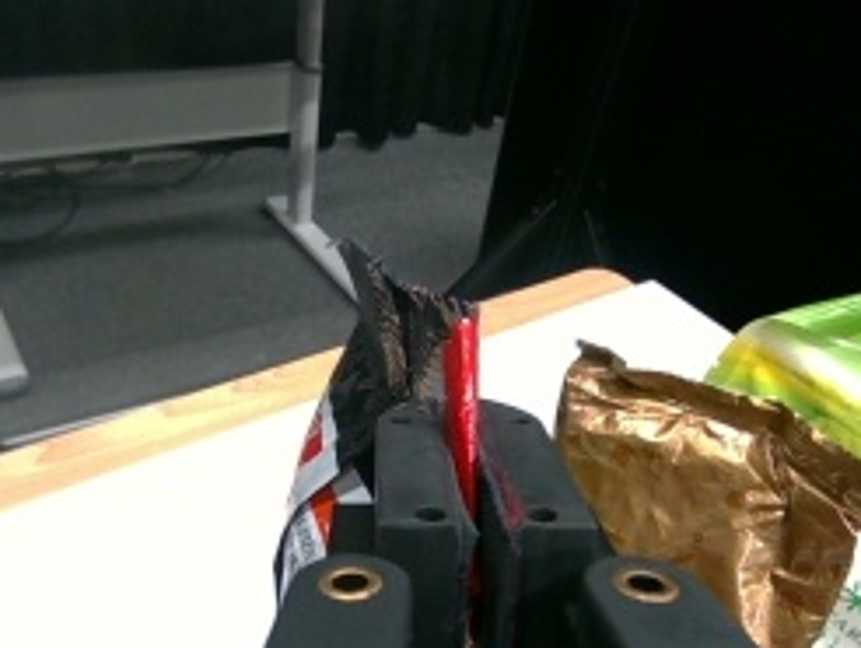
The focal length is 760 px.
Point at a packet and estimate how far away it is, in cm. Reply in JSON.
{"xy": [726, 492], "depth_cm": 19.9}
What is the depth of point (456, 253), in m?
1.909
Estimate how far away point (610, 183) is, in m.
1.352
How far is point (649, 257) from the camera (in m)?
1.283
